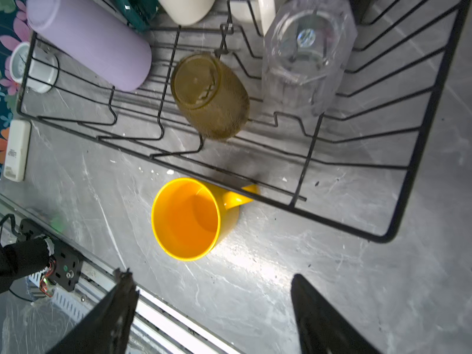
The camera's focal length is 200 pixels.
Input: Of the two sideways gaps around the lilac tumbler at pixel x=75, y=24, is the gap to the left border the larger one?
Output: no
Input: Coming at the lilac tumbler at pixel x=75, y=24 from the side nearest the gripper: is that from the right or left in the image?
Output: right
Input: If the image were displayed upside down on a monitor, which of the yellow mug at pixel x=195, y=210 or the lilac tumbler at pixel x=75, y=24 would a viewer see further up the screen?
Output: the yellow mug
Input: When the dish rack at pixel x=372, y=130 is dragged toward the photo's centre, which side of it leads, left or right?
Output: left
